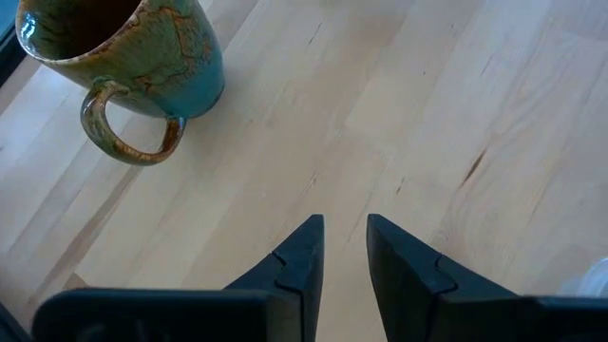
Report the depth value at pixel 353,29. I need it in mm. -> 265 mm.
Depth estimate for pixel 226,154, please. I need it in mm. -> 258 mm.
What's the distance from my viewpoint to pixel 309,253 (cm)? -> 7.4 cm.
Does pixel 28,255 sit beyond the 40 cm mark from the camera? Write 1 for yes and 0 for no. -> 0
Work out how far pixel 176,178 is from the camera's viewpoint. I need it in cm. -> 26.2 cm.
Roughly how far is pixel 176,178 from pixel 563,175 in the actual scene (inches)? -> 11.3 in.
